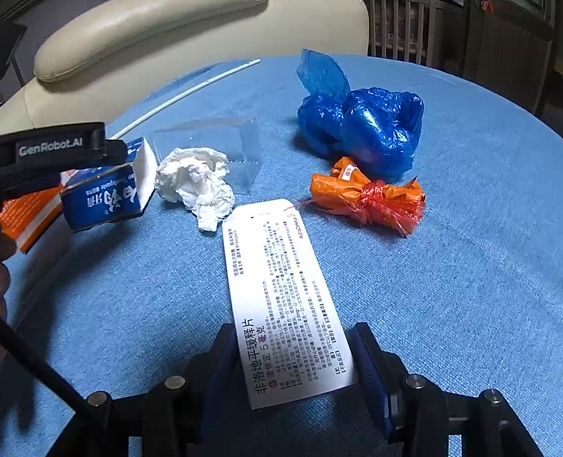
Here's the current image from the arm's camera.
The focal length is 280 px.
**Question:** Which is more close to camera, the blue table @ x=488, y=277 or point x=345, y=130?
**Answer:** Of the blue table @ x=488, y=277 and point x=345, y=130, the lower depth value goes to the blue table @ x=488, y=277.

